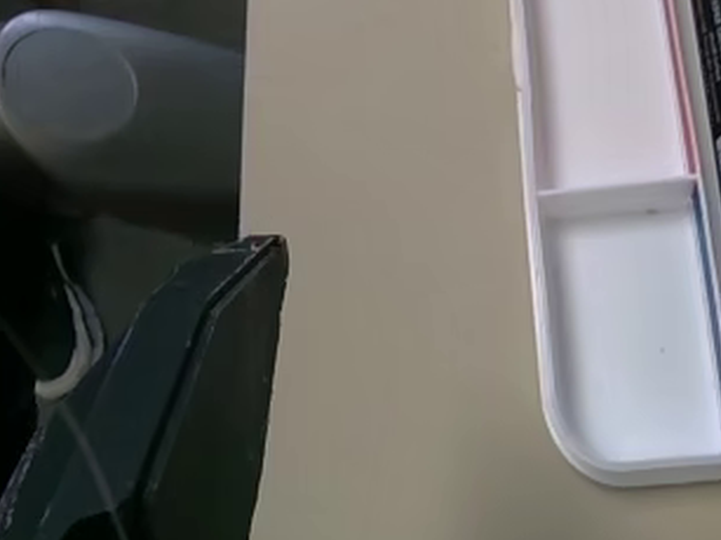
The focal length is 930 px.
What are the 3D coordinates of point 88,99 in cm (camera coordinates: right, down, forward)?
(-11.6, -7.4, 41.2)

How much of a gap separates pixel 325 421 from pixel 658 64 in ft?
0.383

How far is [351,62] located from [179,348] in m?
0.163

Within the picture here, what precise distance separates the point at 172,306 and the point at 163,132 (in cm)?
34.1

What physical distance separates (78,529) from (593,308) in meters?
0.146

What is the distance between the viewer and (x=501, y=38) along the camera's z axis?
0.770ft

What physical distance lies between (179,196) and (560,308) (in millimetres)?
269

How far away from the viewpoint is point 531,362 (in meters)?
0.207

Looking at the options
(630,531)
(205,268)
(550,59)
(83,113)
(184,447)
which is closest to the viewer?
(184,447)

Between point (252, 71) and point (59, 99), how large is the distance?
185mm

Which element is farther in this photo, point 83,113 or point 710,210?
point 83,113

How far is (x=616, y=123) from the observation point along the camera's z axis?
0.216 metres

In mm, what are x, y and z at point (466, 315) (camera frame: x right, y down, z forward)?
(25, 10, 214)

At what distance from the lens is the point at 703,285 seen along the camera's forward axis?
0.646 feet

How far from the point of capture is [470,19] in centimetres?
23.9

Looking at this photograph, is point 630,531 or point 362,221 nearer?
point 630,531

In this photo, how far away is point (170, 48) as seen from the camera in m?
0.448

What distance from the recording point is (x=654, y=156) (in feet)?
0.691

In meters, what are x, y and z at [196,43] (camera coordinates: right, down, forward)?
(-0.079, -0.112, 0.461)

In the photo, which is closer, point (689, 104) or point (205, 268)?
point (205, 268)

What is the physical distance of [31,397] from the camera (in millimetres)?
400

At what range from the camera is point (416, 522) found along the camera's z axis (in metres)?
0.202

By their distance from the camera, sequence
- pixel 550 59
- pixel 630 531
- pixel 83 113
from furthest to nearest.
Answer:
pixel 83 113
pixel 550 59
pixel 630 531
